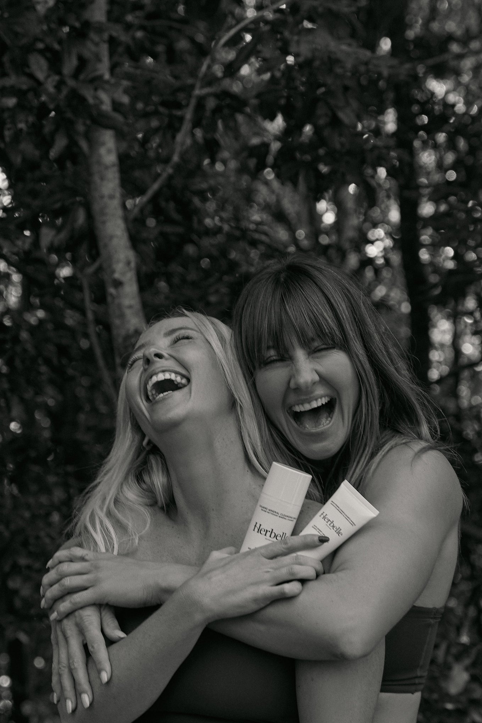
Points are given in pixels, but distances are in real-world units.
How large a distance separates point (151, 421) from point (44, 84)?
105cm

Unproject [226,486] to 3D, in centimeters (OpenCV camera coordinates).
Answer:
(-3, 25, 198)

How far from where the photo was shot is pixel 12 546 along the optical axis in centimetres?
332

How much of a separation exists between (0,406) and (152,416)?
1.25 meters

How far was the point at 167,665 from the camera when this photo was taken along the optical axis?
5.44 ft

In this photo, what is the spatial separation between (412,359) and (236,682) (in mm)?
1312

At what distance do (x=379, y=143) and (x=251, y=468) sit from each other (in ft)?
4.87

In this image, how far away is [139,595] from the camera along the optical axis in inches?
70.4

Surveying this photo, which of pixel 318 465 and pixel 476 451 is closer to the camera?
pixel 318 465

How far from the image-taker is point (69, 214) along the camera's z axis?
2.78 meters

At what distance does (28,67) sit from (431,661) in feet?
7.08

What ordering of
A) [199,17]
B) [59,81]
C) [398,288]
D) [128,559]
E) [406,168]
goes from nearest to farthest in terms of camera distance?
[128,559], [59,81], [199,17], [406,168], [398,288]

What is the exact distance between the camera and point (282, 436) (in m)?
2.08

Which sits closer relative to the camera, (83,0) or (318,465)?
(318,465)

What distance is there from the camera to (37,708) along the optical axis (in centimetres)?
511

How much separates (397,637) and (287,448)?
17.6 inches

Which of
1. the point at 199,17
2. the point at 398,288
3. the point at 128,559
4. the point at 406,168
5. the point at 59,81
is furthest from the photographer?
the point at 398,288

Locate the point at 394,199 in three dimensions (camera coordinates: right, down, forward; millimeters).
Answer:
(698, -736, 4554)

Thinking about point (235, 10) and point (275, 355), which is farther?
point (235, 10)

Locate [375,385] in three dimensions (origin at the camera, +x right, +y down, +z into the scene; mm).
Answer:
(273, 50, 2025)

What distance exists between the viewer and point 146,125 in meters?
3.12

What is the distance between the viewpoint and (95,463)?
10.4 feet

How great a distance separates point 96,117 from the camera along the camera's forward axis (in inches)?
103
